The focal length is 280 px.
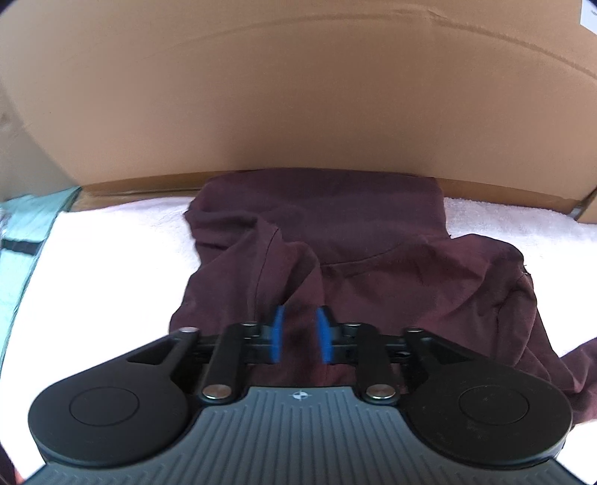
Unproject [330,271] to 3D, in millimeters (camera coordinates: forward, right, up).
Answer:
(173, 17, -15)

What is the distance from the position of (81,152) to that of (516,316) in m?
0.44

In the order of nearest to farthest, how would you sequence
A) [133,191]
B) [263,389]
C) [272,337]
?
1. [263,389]
2. [272,337]
3. [133,191]

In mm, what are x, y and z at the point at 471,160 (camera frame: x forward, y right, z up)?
(176, 129, 67)

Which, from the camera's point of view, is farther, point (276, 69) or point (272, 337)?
point (276, 69)

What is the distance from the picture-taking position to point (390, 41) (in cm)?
11.5

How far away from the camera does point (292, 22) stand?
0.12 meters

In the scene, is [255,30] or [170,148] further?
[170,148]

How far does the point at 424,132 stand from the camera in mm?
167

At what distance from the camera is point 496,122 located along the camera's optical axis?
14.1 centimetres

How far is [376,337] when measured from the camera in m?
0.09

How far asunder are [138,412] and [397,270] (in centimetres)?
15.8

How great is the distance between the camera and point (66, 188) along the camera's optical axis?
328 mm

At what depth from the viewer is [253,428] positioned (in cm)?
4.6

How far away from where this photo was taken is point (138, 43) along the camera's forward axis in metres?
0.12

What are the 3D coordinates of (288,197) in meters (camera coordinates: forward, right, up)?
(0.211, -0.011, 0.039)

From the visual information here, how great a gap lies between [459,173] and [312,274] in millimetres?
146

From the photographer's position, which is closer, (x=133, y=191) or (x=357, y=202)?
(x=357, y=202)

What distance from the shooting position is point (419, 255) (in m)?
0.16

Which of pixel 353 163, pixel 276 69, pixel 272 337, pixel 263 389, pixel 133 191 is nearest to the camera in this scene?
pixel 263 389

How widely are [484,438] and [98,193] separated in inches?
17.14

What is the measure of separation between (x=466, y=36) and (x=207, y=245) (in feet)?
0.74

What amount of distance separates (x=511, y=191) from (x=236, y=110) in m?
0.24
